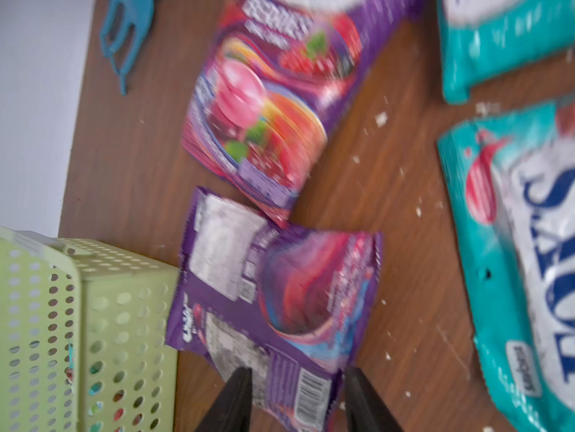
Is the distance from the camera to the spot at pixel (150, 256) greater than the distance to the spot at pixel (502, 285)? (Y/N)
Y
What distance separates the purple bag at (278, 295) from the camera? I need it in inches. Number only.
5.4
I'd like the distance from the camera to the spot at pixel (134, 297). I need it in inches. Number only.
7.4
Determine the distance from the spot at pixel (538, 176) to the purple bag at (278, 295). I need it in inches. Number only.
5.1
